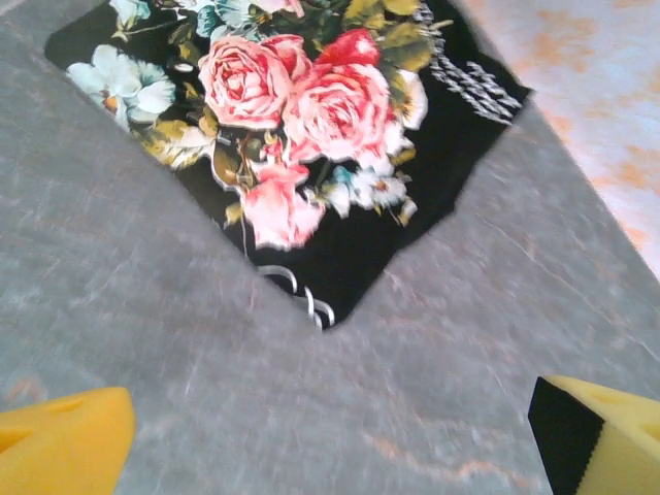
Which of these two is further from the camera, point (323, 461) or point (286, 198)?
point (323, 461)

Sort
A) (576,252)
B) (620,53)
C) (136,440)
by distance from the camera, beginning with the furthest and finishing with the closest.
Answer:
(576,252), (620,53), (136,440)

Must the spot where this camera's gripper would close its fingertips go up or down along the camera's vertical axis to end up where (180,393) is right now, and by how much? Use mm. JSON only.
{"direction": "down", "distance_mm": 58}

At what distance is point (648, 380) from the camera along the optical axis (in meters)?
0.398

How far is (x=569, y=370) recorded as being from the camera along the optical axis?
0.365m

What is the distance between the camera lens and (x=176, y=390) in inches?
10.14

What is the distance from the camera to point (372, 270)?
272 mm

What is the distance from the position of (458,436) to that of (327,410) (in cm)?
11.6

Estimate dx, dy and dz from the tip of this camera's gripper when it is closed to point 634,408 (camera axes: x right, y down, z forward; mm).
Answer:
(55, -6, -21)

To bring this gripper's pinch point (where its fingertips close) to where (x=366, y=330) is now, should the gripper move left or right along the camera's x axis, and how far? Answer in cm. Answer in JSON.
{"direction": "right", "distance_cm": 3.0}

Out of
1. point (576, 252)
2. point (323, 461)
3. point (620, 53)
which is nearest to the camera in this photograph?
point (323, 461)

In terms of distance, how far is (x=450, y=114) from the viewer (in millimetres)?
296

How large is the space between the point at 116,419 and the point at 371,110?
0.784ft

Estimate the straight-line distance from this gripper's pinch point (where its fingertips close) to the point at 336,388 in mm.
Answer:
210

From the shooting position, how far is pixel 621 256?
1.296 ft

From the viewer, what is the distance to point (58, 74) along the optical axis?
0.804ft

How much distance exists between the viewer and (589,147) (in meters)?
0.376

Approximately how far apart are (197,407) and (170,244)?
0.350ft

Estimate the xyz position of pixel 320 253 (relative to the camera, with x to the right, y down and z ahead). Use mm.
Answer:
(-3, 3, 266)

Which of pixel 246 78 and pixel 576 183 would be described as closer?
pixel 246 78

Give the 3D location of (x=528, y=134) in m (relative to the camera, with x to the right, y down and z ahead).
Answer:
(0.184, -0.103, 0.364)

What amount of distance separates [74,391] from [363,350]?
0.617ft

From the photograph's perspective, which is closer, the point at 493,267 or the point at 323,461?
the point at 323,461

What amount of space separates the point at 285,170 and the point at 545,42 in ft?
0.846

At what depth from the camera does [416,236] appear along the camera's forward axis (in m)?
0.285

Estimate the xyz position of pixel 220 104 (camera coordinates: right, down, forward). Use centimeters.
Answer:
(-6.5, -8.9, 25.1)

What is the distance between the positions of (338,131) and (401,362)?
177 mm
